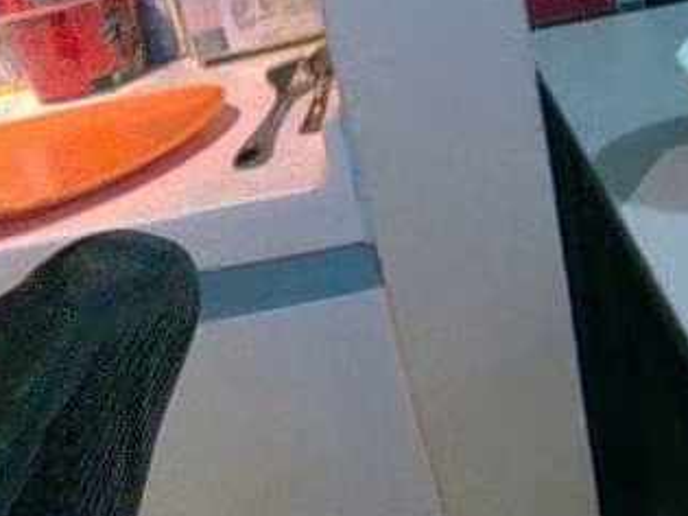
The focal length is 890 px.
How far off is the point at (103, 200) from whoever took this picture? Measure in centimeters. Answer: It's 48.2 centimeters away.
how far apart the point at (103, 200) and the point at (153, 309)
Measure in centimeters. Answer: My estimate is 41.1 centimeters.
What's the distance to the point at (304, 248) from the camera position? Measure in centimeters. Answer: Close to 43.4 centimeters.
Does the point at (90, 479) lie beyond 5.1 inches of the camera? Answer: No
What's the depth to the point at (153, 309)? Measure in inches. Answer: Roughly 3.5 inches.
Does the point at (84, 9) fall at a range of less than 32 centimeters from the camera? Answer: No
